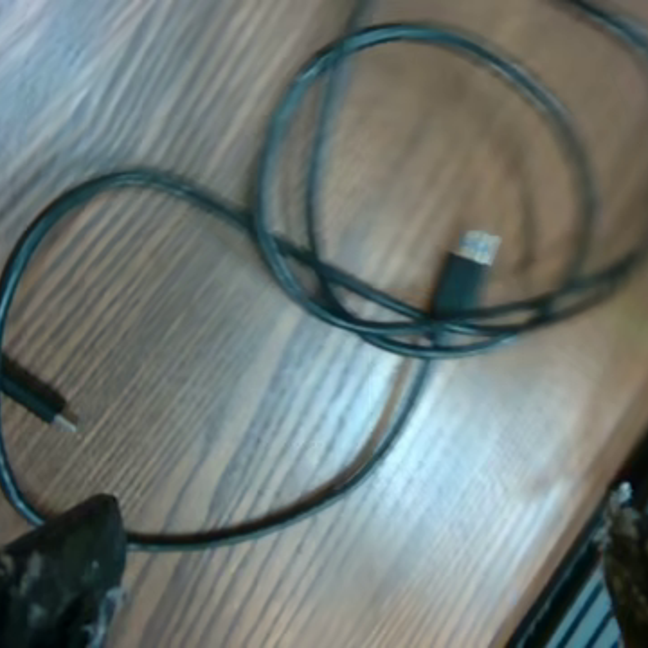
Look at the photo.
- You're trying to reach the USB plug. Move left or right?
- right
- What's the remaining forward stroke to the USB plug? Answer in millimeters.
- about 155 millimetres
